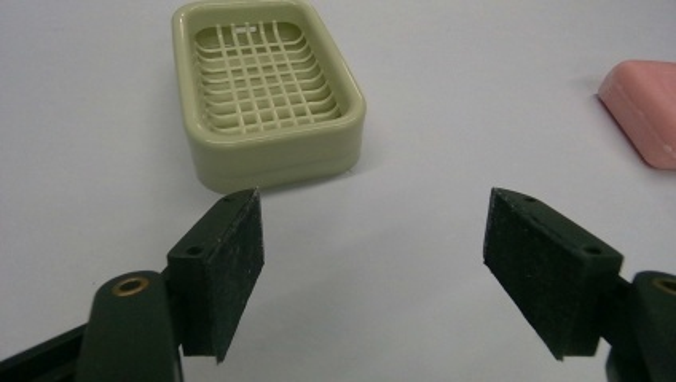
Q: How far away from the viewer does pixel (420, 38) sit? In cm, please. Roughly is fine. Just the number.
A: 27
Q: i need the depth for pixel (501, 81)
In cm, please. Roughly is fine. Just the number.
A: 24
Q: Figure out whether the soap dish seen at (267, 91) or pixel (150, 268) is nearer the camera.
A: pixel (150, 268)
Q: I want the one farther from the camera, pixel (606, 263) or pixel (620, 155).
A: pixel (620, 155)
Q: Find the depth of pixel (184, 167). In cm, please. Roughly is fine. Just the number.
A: 17
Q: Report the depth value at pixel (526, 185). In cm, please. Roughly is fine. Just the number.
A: 19
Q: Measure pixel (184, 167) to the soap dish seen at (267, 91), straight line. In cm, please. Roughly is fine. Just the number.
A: 6
